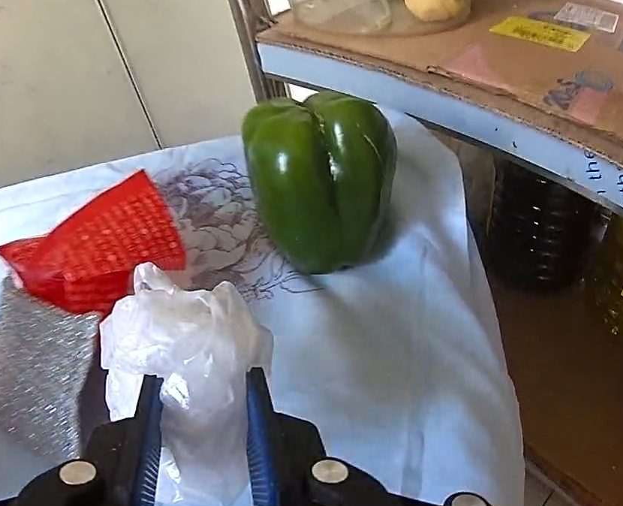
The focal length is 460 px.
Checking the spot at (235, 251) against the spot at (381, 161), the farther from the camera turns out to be the spot at (235, 251).
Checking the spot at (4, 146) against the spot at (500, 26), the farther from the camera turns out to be the spot at (4, 146).
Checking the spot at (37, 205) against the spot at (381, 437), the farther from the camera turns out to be the spot at (37, 205).
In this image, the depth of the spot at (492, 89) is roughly 29.4 centimetres.
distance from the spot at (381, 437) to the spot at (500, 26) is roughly 37.9 centimetres
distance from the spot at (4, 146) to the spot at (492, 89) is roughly 78.2 centimetres
